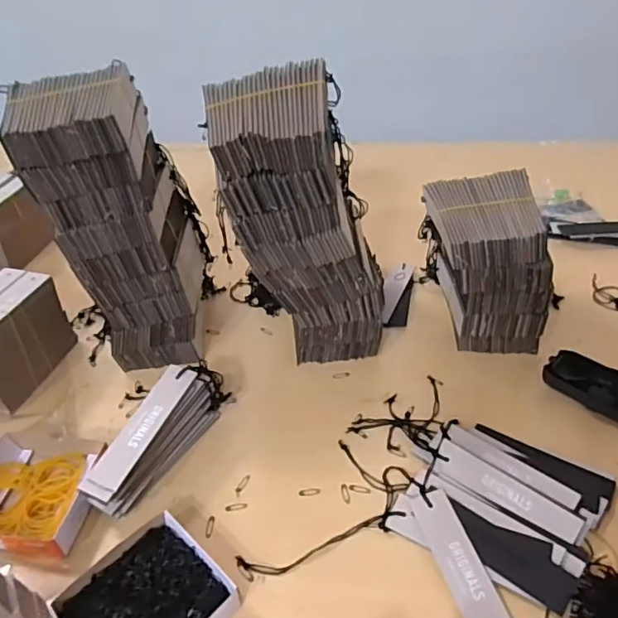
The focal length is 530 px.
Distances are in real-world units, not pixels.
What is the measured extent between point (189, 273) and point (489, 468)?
36.4cm

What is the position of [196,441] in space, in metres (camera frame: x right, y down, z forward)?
(-0.113, 0.134, 0.531)

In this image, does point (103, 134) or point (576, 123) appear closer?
point (103, 134)

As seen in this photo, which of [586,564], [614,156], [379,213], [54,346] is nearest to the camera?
[586,564]

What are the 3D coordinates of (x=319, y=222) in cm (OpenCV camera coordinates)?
(0.9, -7.6, 46.6)

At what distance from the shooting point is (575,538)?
1.369ft

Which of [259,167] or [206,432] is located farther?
[206,432]

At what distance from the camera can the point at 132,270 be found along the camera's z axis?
538 millimetres

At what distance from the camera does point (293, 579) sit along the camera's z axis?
41.8cm

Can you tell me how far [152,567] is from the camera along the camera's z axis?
0.41m

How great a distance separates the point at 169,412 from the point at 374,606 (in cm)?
23.1

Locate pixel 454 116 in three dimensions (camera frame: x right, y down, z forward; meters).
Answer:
(0.554, -0.734, 2.016)

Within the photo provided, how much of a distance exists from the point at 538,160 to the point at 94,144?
0.86 metres

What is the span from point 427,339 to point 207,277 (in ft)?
1.04

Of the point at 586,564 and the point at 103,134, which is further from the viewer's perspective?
the point at 103,134

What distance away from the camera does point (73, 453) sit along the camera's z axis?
514 mm

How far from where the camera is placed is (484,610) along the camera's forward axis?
1.262ft

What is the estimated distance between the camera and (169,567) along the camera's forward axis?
41.4 cm

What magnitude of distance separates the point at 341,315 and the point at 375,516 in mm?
203

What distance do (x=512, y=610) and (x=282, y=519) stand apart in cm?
18.9

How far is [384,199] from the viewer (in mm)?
931

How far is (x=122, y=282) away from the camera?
0.54 m

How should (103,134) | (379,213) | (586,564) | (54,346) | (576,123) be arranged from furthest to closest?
1. (576,123)
2. (379,213)
3. (54,346)
4. (103,134)
5. (586,564)
